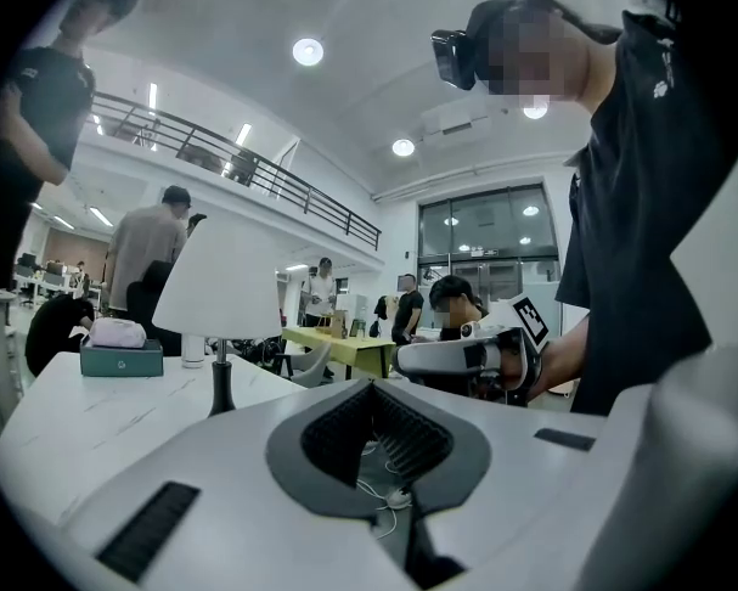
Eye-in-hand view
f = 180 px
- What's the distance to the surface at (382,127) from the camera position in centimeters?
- 317 cm.
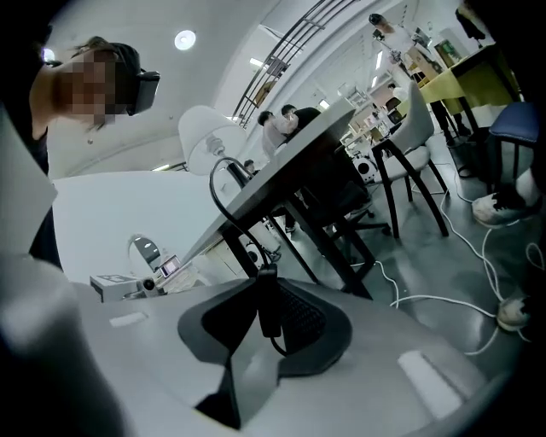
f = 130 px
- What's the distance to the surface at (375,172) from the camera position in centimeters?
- 166 cm.
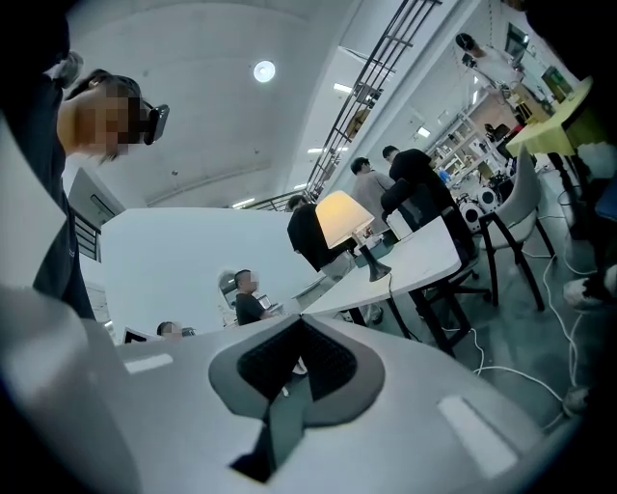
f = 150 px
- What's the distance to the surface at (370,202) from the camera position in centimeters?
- 140 cm.
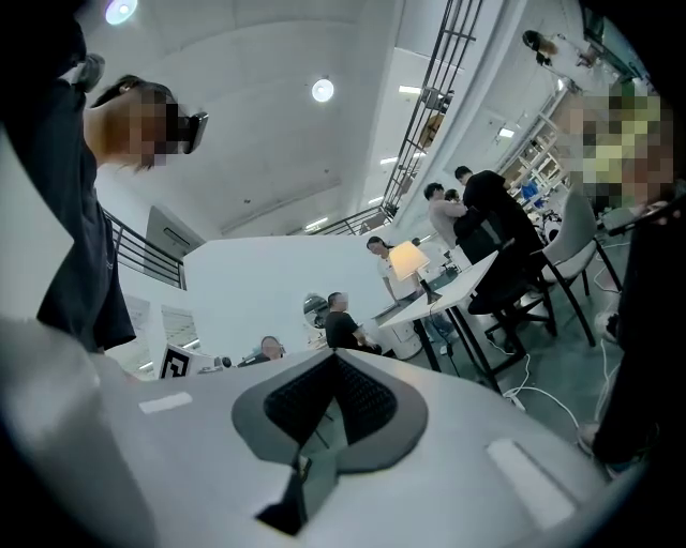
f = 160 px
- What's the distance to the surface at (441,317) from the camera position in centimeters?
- 211 cm.
